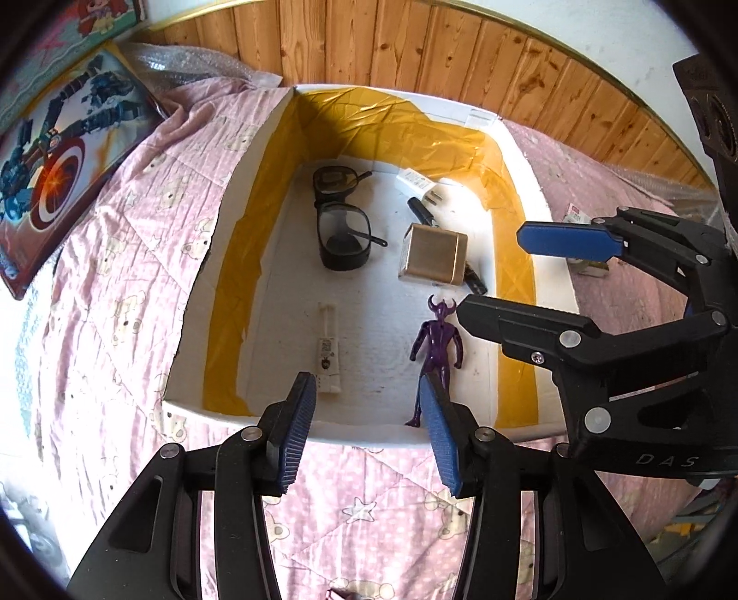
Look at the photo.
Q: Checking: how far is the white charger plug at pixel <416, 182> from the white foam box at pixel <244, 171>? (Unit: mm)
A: 201mm.
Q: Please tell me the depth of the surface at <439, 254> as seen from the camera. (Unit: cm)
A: 23.2cm.
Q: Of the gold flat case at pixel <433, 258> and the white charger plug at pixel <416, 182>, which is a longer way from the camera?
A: The white charger plug.
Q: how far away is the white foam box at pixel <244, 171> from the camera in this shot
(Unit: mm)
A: 177mm.
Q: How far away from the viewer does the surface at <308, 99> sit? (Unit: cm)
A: 23.7cm.
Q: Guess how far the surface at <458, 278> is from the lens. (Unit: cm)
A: 23.1cm.
